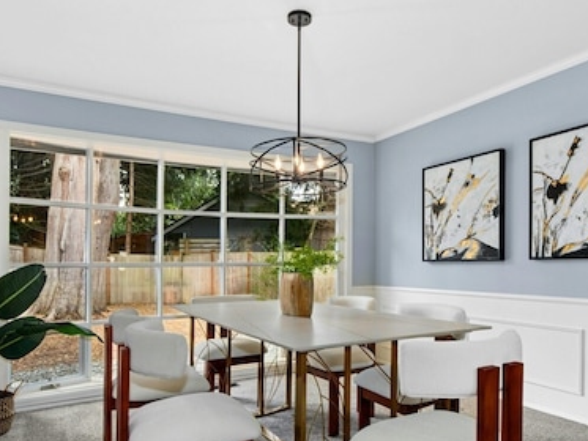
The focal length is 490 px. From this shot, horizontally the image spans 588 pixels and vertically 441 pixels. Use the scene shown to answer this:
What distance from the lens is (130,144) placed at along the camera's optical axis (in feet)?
14.0

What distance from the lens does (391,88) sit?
156 inches

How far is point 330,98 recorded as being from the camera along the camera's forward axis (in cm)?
419

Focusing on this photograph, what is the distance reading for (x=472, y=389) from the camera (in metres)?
1.41

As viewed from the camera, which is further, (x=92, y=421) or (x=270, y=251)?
(x=270, y=251)

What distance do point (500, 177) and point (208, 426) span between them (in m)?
3.02

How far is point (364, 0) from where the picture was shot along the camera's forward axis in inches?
105

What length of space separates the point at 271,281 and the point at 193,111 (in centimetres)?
176

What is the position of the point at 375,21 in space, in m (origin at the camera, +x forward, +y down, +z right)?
(2.89, -1.14, 0.48)

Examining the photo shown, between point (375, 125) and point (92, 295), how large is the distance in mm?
3067

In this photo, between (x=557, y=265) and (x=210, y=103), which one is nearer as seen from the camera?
(x=557, y=265)

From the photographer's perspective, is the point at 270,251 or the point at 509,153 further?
the point at 270,251

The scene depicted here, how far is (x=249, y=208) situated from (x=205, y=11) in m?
2.28

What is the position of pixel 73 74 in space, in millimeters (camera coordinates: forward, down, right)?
(3784, -1056, -1606)

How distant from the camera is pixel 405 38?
10.2 ft

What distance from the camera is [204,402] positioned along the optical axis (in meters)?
1.97

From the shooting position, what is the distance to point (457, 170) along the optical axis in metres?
4.24

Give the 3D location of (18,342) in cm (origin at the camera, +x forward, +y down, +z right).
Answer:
(316, 78, -173)

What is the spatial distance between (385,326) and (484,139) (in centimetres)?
246

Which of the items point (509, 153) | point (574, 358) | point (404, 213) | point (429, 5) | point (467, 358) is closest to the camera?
point (467, 358)

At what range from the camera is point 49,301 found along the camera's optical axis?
403 centimetres

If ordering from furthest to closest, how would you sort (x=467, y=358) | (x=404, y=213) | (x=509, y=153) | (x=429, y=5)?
(x=404, y=213) → (x=509, y=153) → (x=429, y=5) → (x=467, y=358)

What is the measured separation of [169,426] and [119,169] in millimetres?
3018
